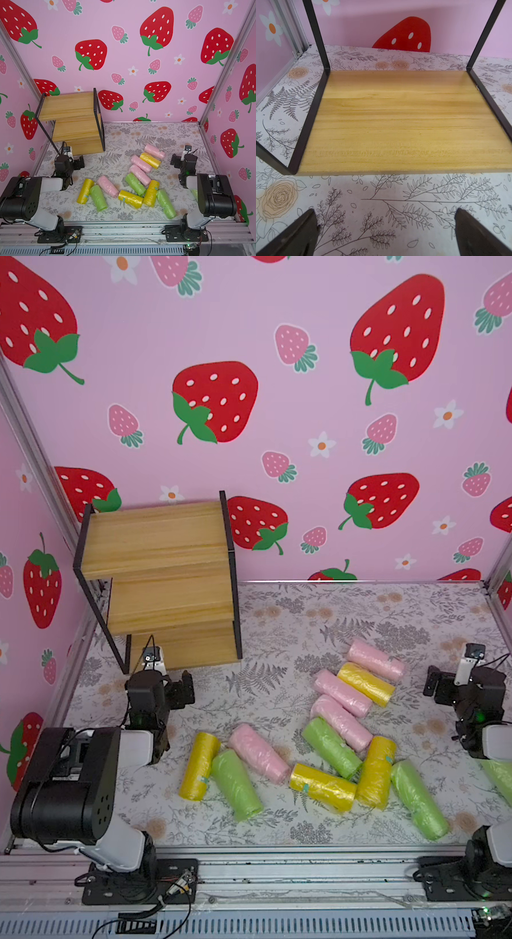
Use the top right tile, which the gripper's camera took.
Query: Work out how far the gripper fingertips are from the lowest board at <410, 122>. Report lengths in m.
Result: 0.137 meters.
